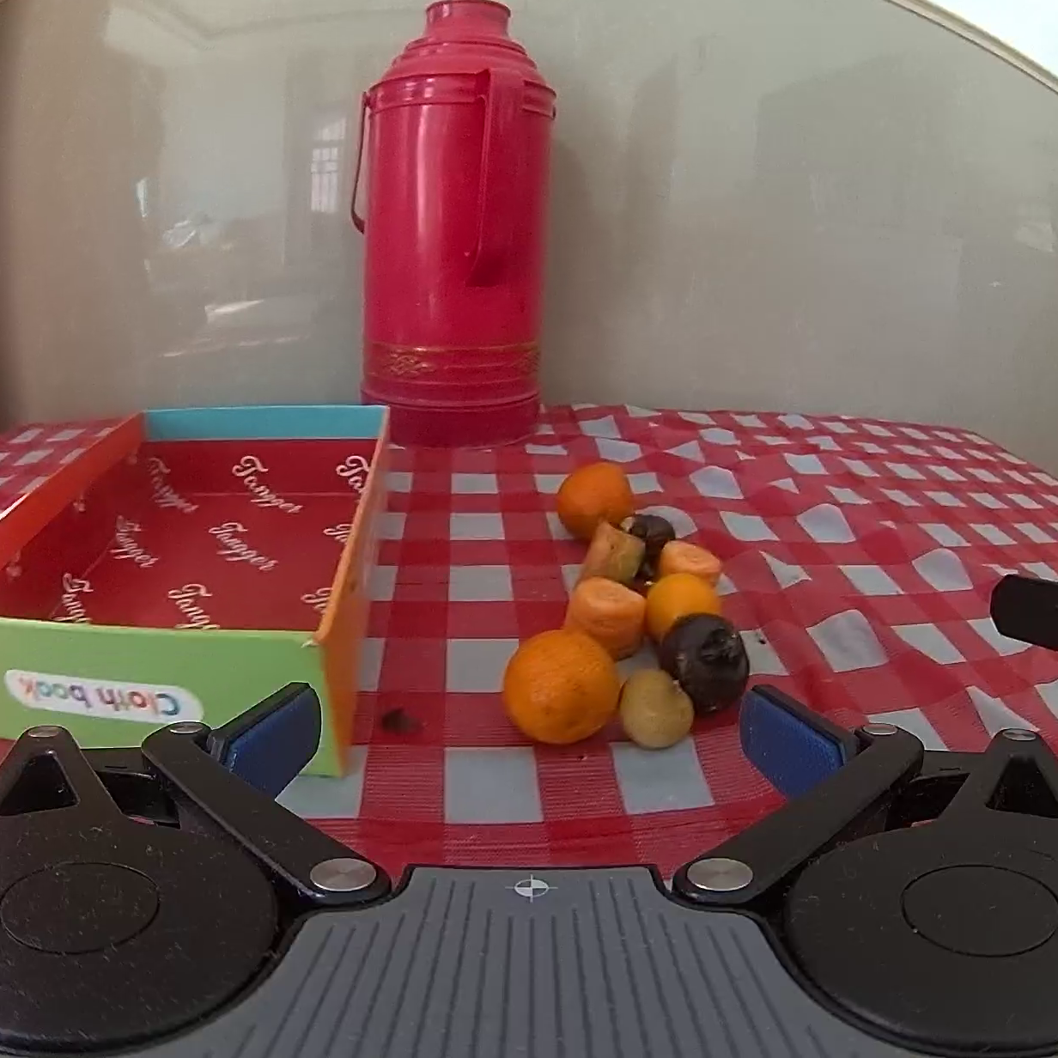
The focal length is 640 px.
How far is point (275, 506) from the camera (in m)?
0.37
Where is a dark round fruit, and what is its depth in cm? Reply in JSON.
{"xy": [704, 650], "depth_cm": 22.1}
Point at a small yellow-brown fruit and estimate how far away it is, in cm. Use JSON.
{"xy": [656, 709], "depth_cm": 20.7}
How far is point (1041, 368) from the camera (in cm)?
68.1
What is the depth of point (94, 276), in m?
0.51
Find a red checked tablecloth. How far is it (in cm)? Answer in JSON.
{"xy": [918, 543], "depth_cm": 36.0}
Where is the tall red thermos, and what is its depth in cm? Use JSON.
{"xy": [455, 225], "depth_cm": 41.1}
